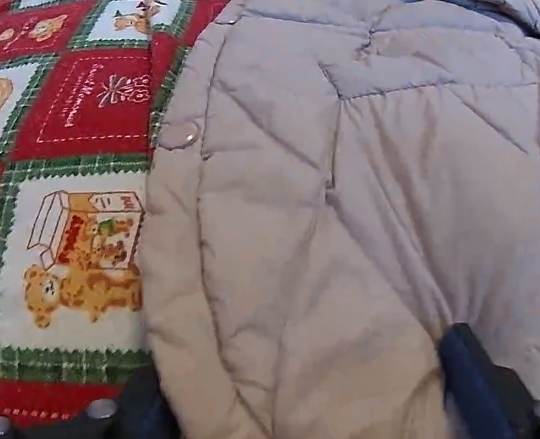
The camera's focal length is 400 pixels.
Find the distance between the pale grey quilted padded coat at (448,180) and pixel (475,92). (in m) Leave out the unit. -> 0.061
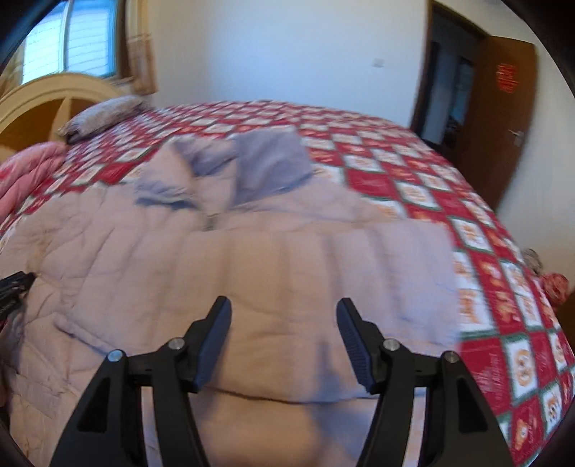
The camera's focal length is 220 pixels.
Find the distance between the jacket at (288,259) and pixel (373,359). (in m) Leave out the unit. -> 0.123
